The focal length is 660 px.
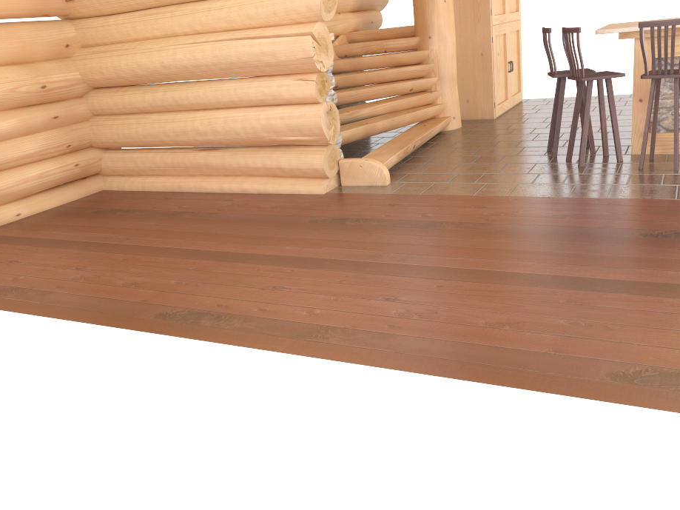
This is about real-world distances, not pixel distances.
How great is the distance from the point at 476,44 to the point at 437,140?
6.23 ft

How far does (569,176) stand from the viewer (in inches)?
242

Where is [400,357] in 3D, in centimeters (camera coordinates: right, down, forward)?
(30, 51, 326)

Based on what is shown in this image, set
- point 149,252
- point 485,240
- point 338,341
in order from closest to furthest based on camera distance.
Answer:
1. point 338,341
2. point 485,240
3. point 149,252

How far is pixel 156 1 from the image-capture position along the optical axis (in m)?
6.86

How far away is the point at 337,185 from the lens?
681 cm

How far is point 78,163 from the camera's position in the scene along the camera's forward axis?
7.60 meters

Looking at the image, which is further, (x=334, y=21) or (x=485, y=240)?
(x=334, y=21)

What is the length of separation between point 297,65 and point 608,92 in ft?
9.84

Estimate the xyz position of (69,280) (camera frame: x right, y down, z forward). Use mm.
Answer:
(-2027, 188, 4953)

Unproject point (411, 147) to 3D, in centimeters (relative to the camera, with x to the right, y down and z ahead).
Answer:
(83, -124, 755)

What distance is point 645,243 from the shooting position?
4314 mm

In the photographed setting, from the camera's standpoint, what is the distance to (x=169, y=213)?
652 centimetres

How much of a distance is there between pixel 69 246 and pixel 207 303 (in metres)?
2.26

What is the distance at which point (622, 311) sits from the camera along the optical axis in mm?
3444

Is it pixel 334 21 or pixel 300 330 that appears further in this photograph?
pixel 334 21

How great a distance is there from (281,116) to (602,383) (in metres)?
4.46

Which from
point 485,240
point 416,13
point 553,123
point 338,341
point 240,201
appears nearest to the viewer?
point 338,341

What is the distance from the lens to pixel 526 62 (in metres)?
13.8

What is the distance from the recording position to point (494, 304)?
371 cm

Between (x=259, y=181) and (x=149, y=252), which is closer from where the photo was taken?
(x=149, y=252)

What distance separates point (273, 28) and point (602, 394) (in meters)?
4.84

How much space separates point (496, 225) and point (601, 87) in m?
2.45
